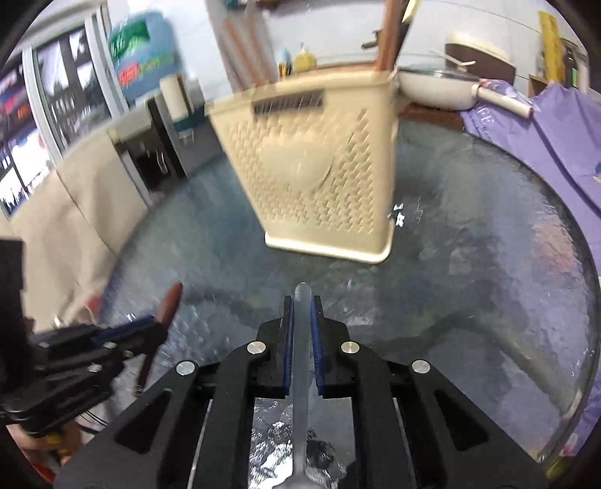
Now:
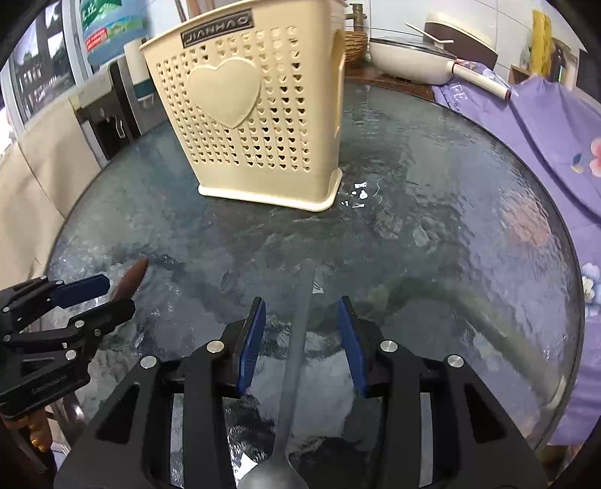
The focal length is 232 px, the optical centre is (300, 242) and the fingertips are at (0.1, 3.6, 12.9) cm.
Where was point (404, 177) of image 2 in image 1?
[438, 209]
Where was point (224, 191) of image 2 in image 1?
[290, 242]
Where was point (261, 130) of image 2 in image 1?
[330, 196]
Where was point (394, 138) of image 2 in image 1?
[426, 170]
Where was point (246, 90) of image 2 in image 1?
[318, 163]
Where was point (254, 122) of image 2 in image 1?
[324, 189]
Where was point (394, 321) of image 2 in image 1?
[437, 351]
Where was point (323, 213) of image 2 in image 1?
[381, 263]
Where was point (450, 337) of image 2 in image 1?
[484, 363]
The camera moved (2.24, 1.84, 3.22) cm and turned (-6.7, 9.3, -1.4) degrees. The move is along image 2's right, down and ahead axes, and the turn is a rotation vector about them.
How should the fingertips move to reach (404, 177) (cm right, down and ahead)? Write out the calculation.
In image 1: (438, 209)
Lens distortion: too large to triangulate
Depth by eye ≈ 20.9 cm
Right of the camera ≈ 10.4 cm
Down from the camera ≈ -6.5 cm
From the fingertips = (right, down, depth) - fingertips = (10.4, -6.5, 20.9) - (0.1, 3.6, 12.9) = (10.3, -10.1, 8.0) cm
If I closed now, would that point be between the fingertips? no
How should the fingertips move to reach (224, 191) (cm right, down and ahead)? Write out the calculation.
In image 1: (290, 242)
Lens distortion: too large to triangulate
Depth by eye ≈ 20.1 cm
Right of the camera ≈ -7.0 cm
Down from the camera ≈ -4.7 cm
From the fingertips = (right, down, depth) - fingertips = (-7.0, -4.7, 20.1) - (0.1, 3.6, 12.9) = (-7.1, -8.3, 7.2) cm
If I closed now, would that point be between the fingertips? no
